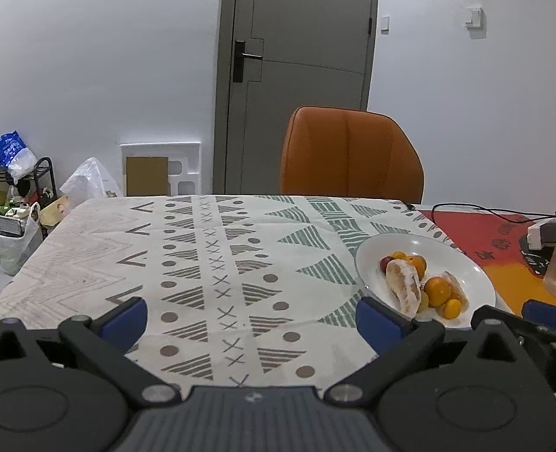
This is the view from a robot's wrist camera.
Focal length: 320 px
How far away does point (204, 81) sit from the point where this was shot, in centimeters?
It's 155.7 centimeters away.

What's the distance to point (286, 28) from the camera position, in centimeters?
150.3 centimeters.

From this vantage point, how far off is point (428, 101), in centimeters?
The camera is 125.1 centimeters from point (428, 101).

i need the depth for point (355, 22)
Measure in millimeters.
Roughly 1547 millimeters.

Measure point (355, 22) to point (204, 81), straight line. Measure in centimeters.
I'd say 94.2 centimeters.

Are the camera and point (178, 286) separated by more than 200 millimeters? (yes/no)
Yes

